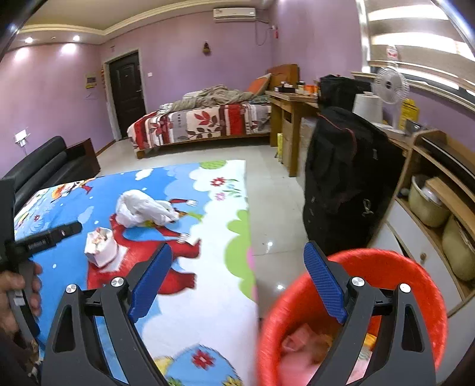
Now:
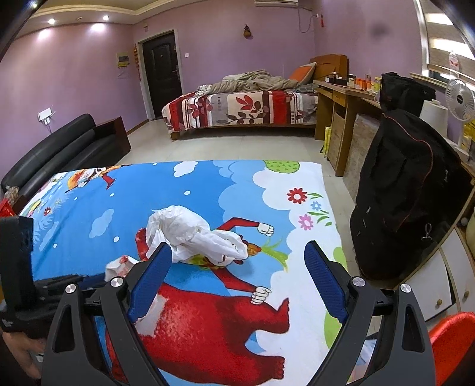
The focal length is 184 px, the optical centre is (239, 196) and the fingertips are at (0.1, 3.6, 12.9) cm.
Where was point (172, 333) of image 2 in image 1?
[129, 266]
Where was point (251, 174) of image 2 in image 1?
[188, 172]
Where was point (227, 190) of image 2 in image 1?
[171, 184]
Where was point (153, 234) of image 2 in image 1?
[119, 207]
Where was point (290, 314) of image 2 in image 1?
[201, 247]
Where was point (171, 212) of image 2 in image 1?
[130, 192]
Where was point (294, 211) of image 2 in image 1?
[213, 191]
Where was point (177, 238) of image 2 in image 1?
[134, 207]
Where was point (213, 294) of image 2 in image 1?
[155, 240]
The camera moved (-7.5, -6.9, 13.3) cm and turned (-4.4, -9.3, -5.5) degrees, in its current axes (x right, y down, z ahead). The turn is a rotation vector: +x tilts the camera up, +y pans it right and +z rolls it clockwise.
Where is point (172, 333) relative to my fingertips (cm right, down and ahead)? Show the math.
Same point in image 1: (129, 266)
Lens distortion: too large to triangulate
Depth ≈ 14.7 cm
Right of the camera ≈ -7.2 cm
Down from the camera ≈ 14.9 cm
From the fingertips = (right, down, depth) - fingertips = (-7.2, 14.9, 14.7) - (0.1, 3.6, 12.9) = (-7.3, 11.3, 1.8) cm
Between the fingers? no
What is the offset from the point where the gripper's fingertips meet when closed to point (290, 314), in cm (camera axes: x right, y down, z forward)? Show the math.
Same point in image 1: (201, 247)
Lens distortion: too large to triangulate
Depth ≈ 15.9 cm
Right of the camera ≈ 5.5 cm
Down from the camera ≈ 12.5 cm
From the fingertips = (right, down, depth) - fingertips = (5.5, 12.5, 15.9) - (0.1, 3.6, 12.9) = (5.4, 8.9, 3.0) cm
Between the fingers? no
